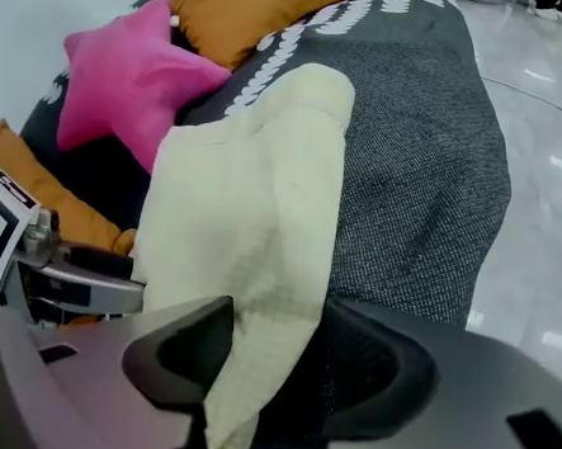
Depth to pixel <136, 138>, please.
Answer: 0.259 m
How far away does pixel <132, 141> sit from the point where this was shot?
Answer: 0.261 m
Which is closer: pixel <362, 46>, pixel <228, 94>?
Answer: Pixel <362, 46>
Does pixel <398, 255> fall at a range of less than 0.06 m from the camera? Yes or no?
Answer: No
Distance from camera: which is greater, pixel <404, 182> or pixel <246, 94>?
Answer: Pixel <246, 94>
